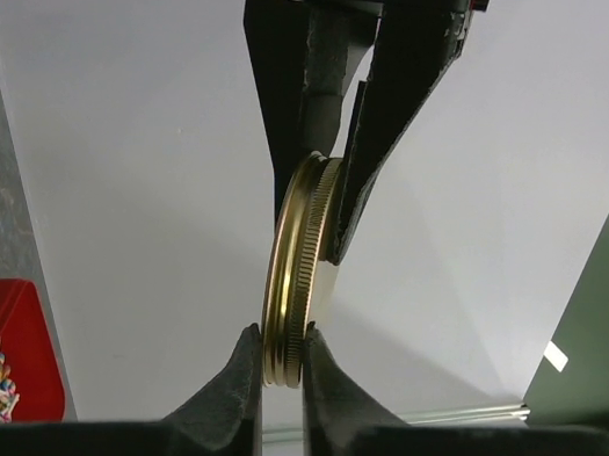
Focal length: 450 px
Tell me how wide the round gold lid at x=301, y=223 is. About 1.3 centimetres, judging by the image.
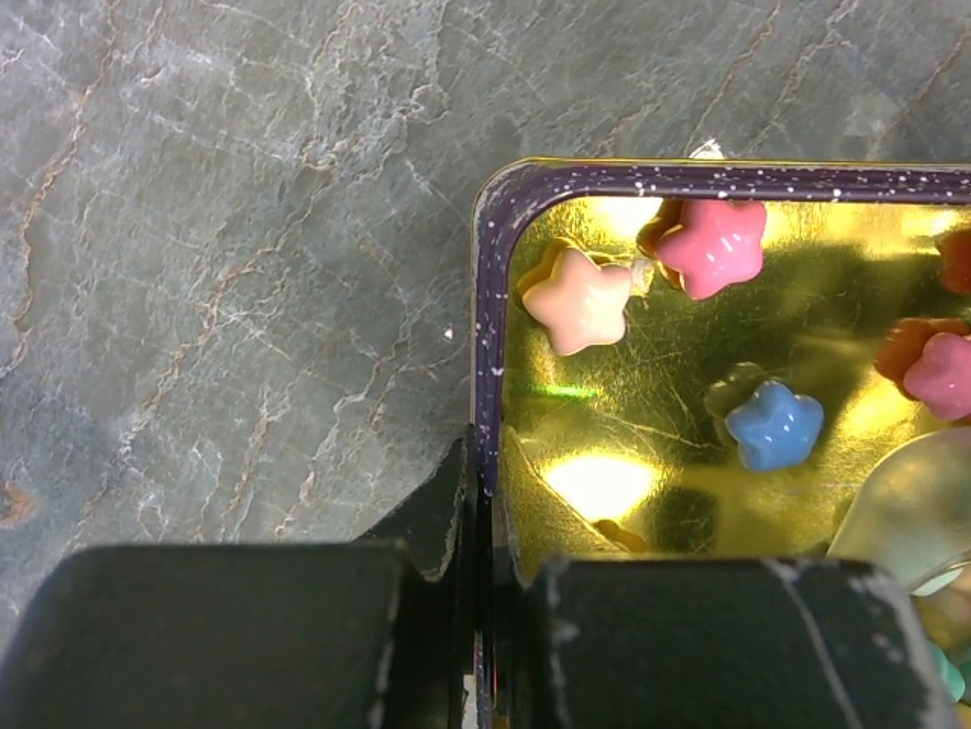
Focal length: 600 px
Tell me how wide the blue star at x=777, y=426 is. About 2.5 centimetres, judging by the image.
